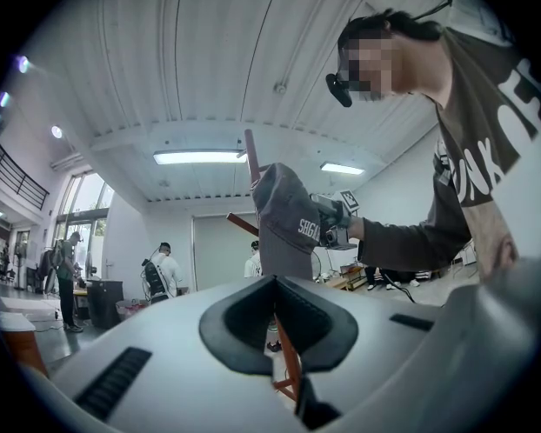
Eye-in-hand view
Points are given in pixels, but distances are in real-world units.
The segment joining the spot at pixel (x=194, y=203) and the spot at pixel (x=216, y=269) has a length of 1.64 m.
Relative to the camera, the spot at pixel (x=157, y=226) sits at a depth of 2.47 m.
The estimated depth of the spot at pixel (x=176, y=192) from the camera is 2.50 m.
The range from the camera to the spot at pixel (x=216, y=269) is 2.74 m.
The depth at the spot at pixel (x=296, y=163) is 2.44 m.
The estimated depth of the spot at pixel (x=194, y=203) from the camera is 2.92 m.
